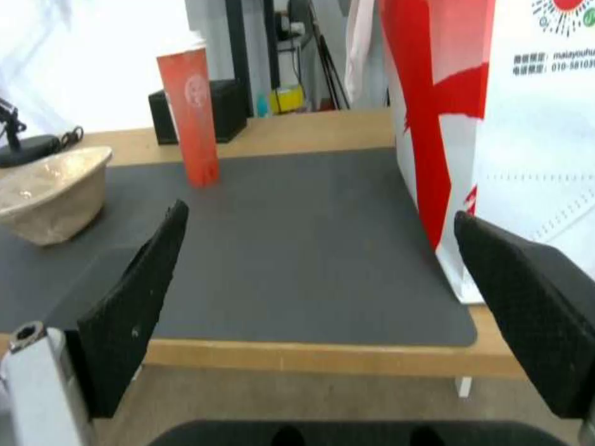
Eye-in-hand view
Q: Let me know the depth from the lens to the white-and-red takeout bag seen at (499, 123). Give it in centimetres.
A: 23.6 cm
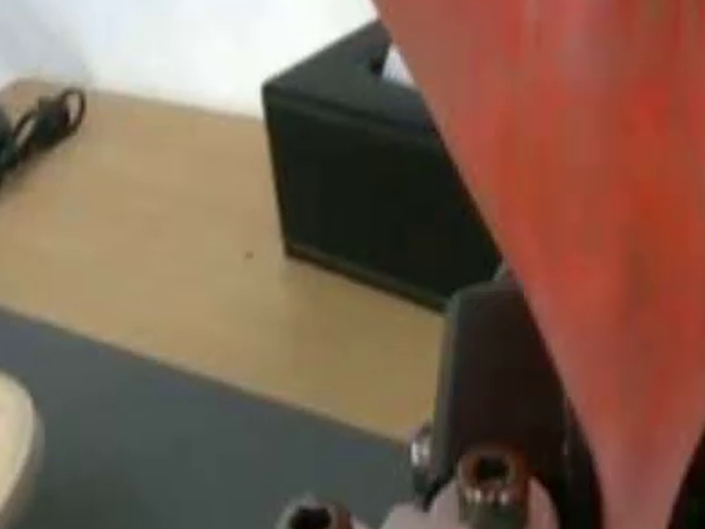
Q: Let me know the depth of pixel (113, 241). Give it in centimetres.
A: 68.9 cm
